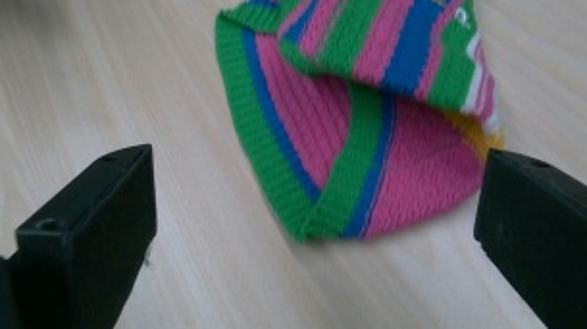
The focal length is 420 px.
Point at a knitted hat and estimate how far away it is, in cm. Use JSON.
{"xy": [364, 160], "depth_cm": 19.8}
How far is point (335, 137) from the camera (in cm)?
21.0
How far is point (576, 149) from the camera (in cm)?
19.3
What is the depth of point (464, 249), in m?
0.183
